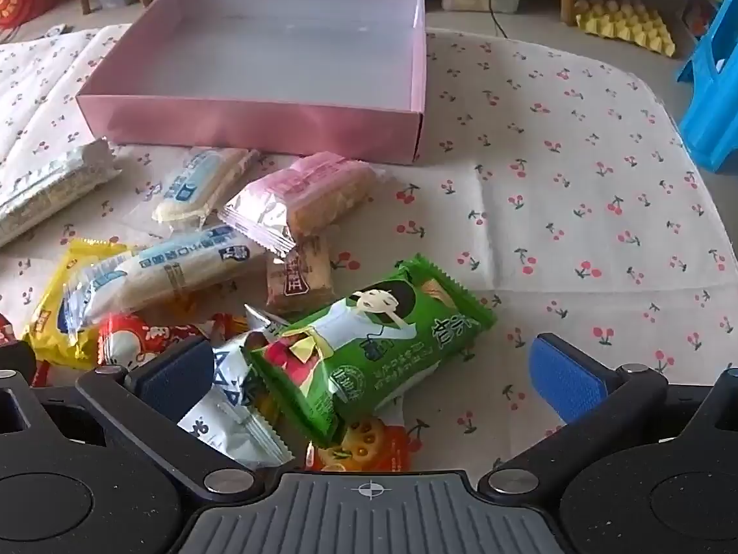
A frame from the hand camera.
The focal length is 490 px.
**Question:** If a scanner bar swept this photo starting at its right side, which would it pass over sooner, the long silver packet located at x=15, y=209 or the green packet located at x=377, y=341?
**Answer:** The green packet.

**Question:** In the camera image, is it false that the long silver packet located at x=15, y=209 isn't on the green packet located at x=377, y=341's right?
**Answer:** No.

